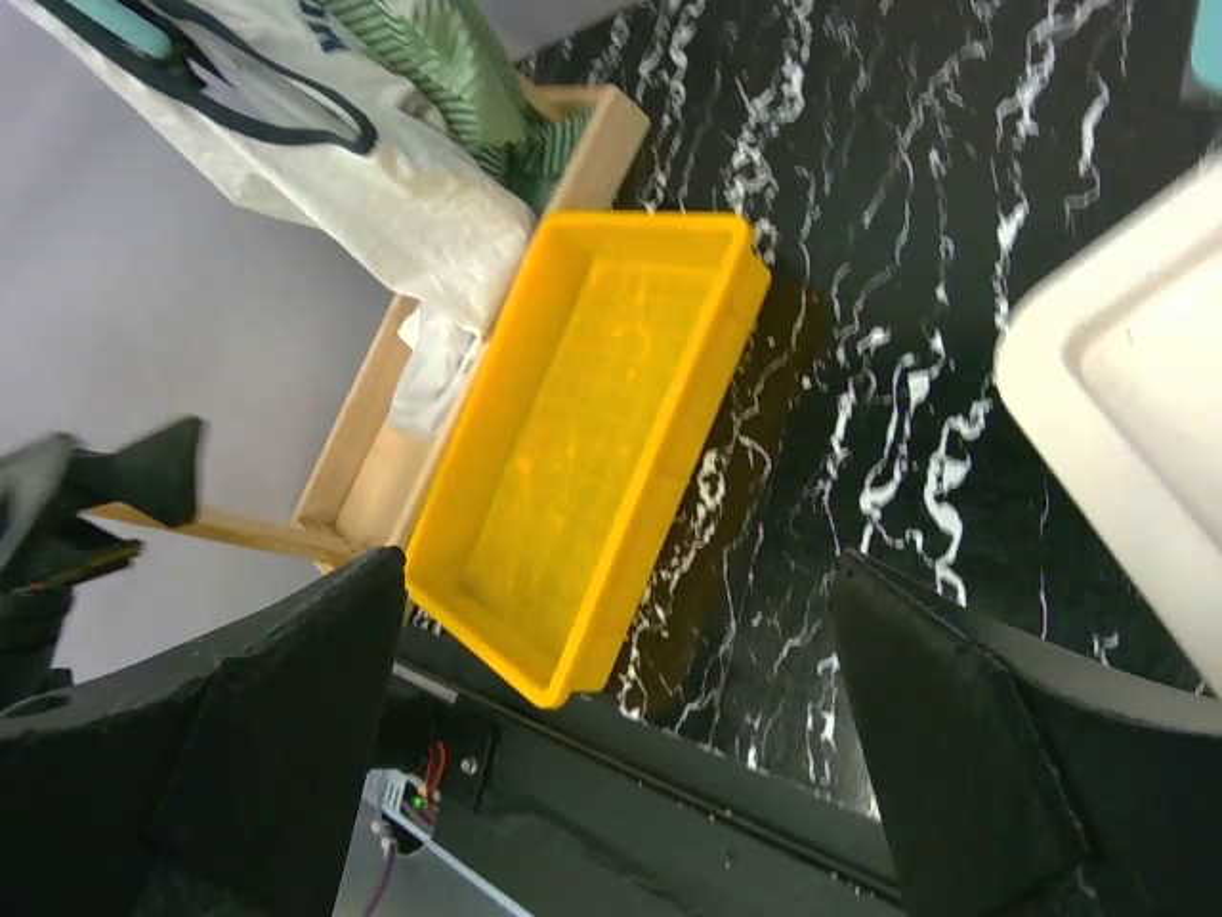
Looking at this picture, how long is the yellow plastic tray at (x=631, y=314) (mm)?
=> 370mm
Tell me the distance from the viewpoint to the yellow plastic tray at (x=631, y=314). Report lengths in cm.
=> 66.3cm
